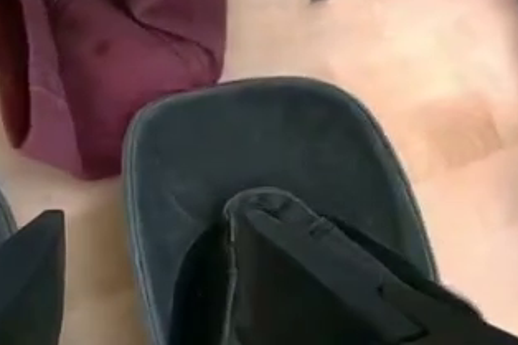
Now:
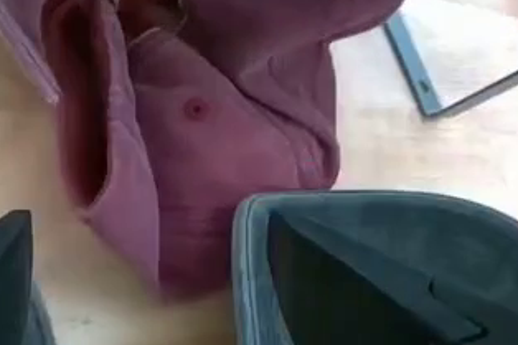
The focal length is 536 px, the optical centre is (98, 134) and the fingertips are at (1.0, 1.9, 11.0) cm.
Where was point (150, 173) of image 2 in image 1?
[67, 108]
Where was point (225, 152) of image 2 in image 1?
[126, 74]
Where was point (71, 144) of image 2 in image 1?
[8, 103]
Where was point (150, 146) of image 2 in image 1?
[70, 81]
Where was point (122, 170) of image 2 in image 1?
[42, 119]
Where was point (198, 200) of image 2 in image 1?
[109, 113]
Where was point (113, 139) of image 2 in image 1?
[32, 99]
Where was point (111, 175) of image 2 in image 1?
[32, 127]
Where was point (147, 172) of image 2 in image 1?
[64, 110]
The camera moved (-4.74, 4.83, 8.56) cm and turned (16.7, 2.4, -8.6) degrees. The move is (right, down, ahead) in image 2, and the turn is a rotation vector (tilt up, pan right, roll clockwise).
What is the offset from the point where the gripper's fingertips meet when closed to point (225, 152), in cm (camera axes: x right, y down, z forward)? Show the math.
Same point in image 1: (126, 74)
Lens distortion: small
Without the rotation = (126, 74) rotated by (-16.7, -2.4, 8.6) degrees = (101, 234)
Shift in x = 101 - 225 = -124 px
Pixels from centre = 101 - 98 = 3 px
Depth = (focal length * move right - pixels from centre * move ahead) / shift = (536 * (-4.74) - 3 * 8.56) / (-124) = (-2540.64 - 25.68) / (-124) = -2566.32 / (-124) = 20.7 cm
Right of the camera = (x - centre x) * depth / focal length = (225 - 98) * 20.7 / 536 = 4.9 cm
Down from the camera = (y - centre y) * depth / focal length = (152 - 134) * 20.7 / 536 = 0.7 cm
From the fingertips = (right, down, depth) - fingertips = (4.9, 0.7, 20.7) - (1.0, 1.9, 11.0) = (3.9, -1.2, 9.7) cm
Between the fingers? no
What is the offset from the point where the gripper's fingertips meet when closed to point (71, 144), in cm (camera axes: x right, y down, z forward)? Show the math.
Same point in image 1: (8, 103)
Lens distortion: small
Without the rotation = (8, 103) rotated by (-16.7, -2.4, 8.6) degrees = (-24, 246)
Shift in y = 246 - 144 = 102 px
Pixels from centre = 246 - 134 = 112 px
Depth = (focal length * move down - pixels from centre * move ahead) / shift = (536 * 4.83 - 112 * 8.56) / 102 = (2588.88 - 958.72) / 102 = 1630.16 / 102 = 16.0 cm
Right of the camera = (x - centre x) * depth / focal length = (71 - 98) * 16.0 / 536 = -0.8 cm
Down from the camera = (y - centre y) * depth / focal length = (144 - 134) * 16.0 / 536 = 0.3 cm
From the fingertips = (right, down, depth) - fingertips = (-0.8, 0.3, 16.0) - (1.0, 1.9, 11.0) = (-1.8, -1.6, 5.0) cm
Between the fingers? no
